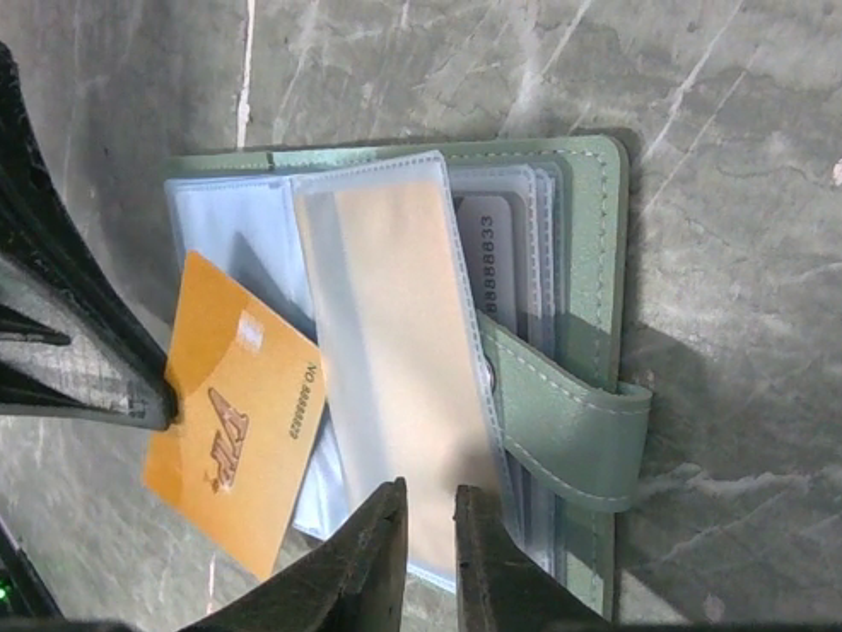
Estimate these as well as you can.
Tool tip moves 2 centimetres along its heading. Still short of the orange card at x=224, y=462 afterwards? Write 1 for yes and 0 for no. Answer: 1
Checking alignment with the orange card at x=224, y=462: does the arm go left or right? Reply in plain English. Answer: With the gripper as reference, the orange card at x=224, y=462 sits to the left.
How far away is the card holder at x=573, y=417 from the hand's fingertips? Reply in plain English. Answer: The card holder at x=573, y=417 is located 3.6 centimetres from the end effector's fingertips.
